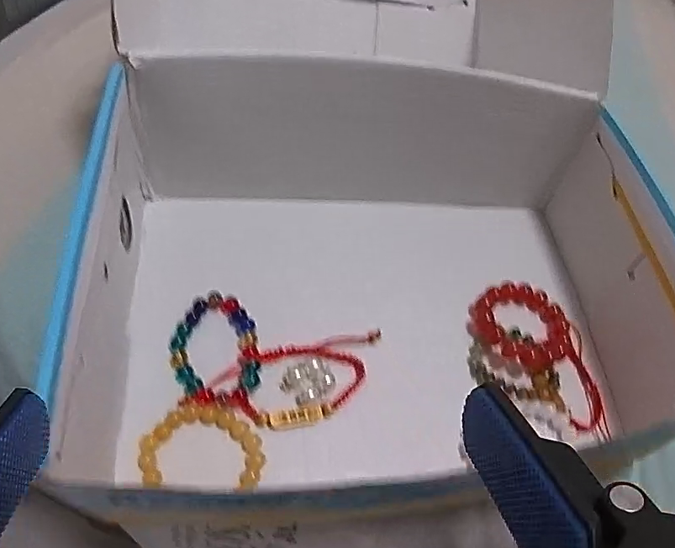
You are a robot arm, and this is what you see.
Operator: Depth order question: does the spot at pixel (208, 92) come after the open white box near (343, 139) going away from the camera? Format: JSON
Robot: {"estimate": false}
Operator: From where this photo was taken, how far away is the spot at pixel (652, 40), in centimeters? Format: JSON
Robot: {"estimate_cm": 84.4}
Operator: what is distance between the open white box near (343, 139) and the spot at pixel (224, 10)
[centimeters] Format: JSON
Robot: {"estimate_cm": 24.0}
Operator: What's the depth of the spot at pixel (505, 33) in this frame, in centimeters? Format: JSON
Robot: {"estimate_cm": 46.9}
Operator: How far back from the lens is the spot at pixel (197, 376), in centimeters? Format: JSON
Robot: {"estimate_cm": 28.6}
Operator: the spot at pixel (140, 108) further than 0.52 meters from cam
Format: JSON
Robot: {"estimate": false}
